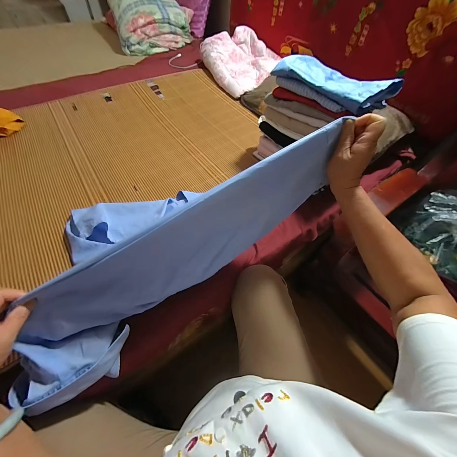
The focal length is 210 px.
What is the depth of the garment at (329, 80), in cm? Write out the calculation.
Endpoints: (274, 67), (394, 96)
Real size ≈ 32.6 cm
Size in pixels = √((394 − 274)² + (96 − 67)²) = 123 px
Distance = focal length × real size / size in pixels = 210 × 32.6 / 123 = 55.7 cm
